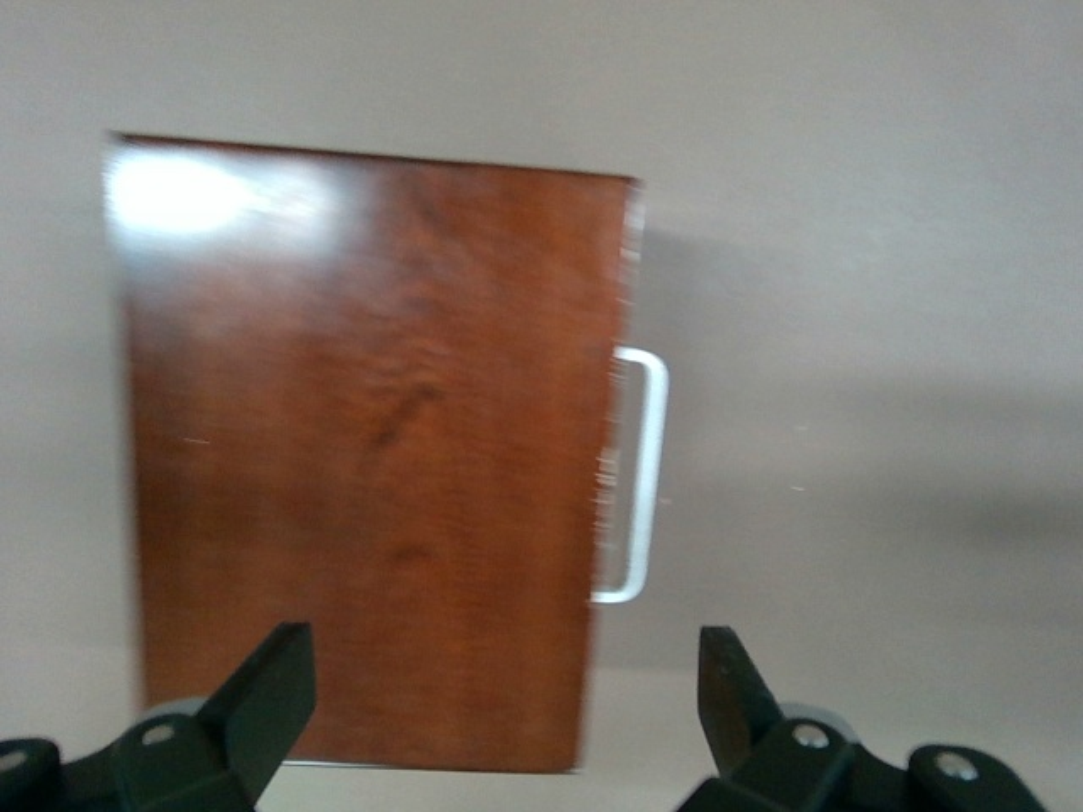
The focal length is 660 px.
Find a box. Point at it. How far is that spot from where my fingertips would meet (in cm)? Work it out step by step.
Where the fingertips would meet: at (505, 661), depth ≈ 16.4 cm
Box: at (364, 440), depth ≈ 34.5 cm
Forward = object depth - fingertip depth = 34.5 - 16.4 = 18.1 cm
Right of the fingertips ≈ -8.5 cm
Down from the fingertips ≈ -4.8 cm
Straight-line distance = √(forward² + right² + down²) = √(18.1² + (-8.5)² + (-4.8)²) = 20.6 cm
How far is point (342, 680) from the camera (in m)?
0.370
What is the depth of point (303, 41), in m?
0.499
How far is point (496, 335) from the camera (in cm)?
33.7
